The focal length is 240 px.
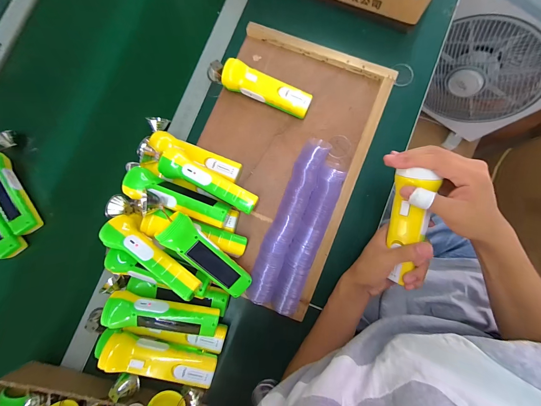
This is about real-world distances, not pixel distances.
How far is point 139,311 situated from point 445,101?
3.112 ft

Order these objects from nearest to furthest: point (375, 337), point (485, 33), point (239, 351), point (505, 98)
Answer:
point (375, 337)
point (239, 351)
point (485, 33)
point (505, 98)

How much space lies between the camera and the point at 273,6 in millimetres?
502

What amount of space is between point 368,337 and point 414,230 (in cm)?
15.3

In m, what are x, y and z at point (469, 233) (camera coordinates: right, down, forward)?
(0.241, 0.037, 0.292)

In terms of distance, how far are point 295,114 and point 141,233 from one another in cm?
32.6

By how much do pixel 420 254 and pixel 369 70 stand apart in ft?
1.116

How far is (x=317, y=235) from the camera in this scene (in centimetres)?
41.0

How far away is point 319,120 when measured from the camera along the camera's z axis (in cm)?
45.3

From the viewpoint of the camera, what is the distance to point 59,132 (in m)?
0.534

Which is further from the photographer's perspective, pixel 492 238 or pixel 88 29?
pixel 88 29

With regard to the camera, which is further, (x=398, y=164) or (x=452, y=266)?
(x=452, y=266)

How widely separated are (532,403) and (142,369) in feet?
1.401

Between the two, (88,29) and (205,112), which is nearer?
(205,112)

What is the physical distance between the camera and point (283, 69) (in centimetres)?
47.2

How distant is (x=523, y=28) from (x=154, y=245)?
0.850m

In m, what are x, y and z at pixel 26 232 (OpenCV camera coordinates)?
(-0.441, 0.053, 0.436)

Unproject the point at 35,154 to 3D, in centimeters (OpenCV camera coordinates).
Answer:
(-48.2, -9.9, 49.5)

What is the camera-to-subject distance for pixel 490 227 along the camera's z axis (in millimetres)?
285

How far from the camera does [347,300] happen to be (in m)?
0.368

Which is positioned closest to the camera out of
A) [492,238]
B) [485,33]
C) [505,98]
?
[492,238]

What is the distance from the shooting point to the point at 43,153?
50.3 centimetres

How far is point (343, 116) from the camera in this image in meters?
0.454
